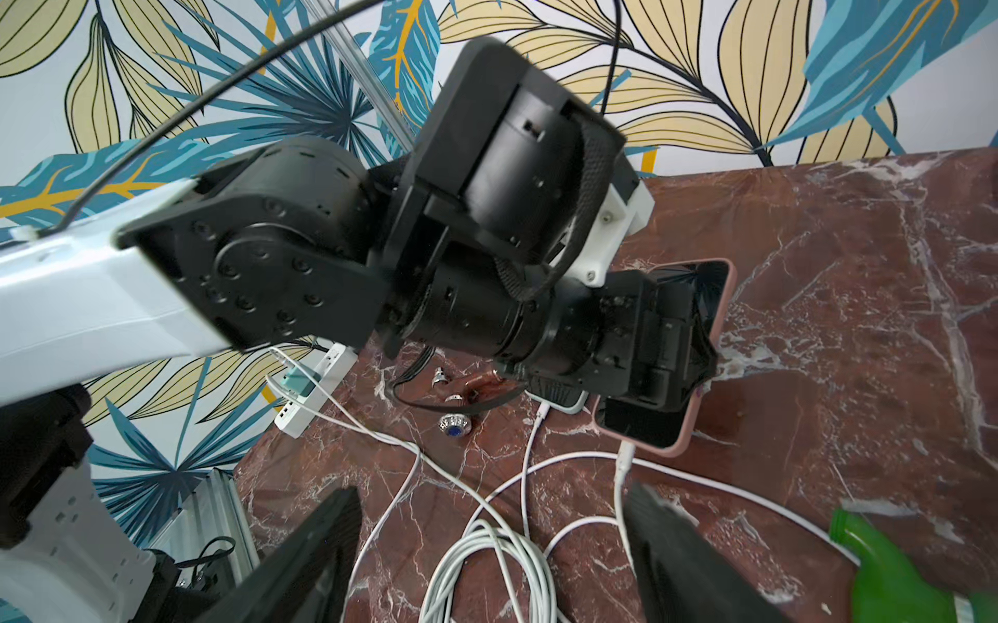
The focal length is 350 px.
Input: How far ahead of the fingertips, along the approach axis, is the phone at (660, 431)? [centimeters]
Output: 11.2 cm
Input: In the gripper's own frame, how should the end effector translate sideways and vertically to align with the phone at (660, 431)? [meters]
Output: 0.111 m right, then 0.085 m down
